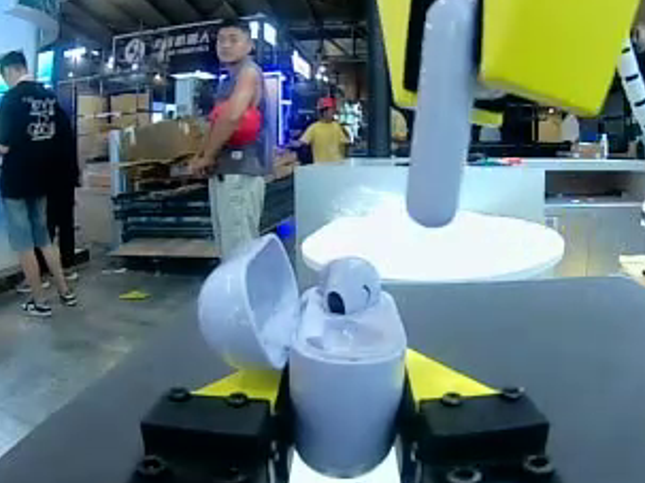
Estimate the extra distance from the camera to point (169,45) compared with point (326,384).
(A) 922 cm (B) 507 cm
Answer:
B
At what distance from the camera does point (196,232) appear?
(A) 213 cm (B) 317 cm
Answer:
B
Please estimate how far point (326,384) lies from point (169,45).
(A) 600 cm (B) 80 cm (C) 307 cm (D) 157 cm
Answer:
A
